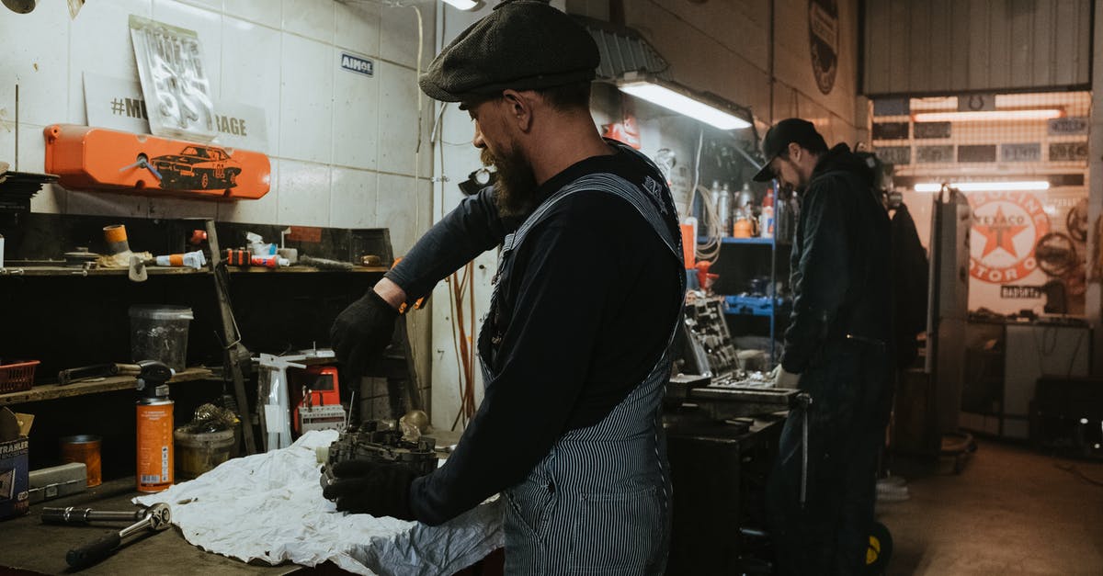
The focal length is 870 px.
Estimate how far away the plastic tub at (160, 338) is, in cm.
254.3
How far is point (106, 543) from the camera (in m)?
1.981
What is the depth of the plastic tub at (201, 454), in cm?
247.7
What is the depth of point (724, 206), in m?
5.445
